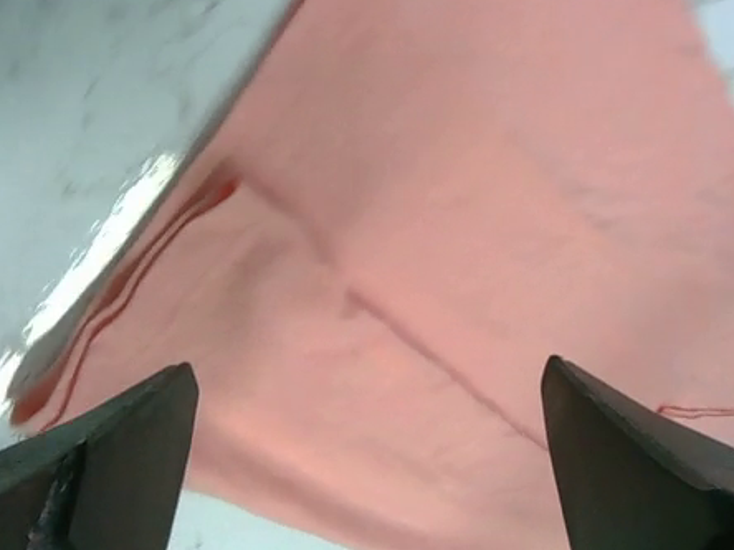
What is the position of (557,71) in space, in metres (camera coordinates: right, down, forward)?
(0.088, -0.094, 0.300)

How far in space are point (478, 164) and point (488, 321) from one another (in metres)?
0.091

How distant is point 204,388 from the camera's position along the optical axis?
0.902ft

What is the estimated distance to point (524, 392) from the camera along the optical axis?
39.2 cm

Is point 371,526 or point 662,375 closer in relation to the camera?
point 371,526

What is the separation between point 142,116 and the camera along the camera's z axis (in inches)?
8.59

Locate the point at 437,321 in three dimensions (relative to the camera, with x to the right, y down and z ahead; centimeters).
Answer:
(3.6, 2.4, 32.8)

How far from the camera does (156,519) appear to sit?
11.8 cm

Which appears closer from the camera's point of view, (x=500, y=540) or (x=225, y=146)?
(x=225, y=146)

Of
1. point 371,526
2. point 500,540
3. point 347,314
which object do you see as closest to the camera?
point 347,314

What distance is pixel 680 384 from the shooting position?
488 mm

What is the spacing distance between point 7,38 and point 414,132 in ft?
0.495

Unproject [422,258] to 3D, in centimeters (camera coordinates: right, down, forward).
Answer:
(2.6, -0.8, 30.6)

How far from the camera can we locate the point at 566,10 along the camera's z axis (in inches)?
11.31

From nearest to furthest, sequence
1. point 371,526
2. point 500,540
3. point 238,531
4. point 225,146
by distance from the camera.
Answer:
point 225,146
point 238,531
point 371,526
point 500,540

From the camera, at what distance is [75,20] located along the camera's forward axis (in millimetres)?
198

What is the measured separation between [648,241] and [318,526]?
256 mm

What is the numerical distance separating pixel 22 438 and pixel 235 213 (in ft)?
0.380

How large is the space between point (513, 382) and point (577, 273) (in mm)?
74

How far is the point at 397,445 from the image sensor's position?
1.160 ft

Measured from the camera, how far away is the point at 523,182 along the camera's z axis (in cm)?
31.8

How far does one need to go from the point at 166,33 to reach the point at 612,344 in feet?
1.078

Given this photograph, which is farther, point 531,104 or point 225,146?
point 531,104
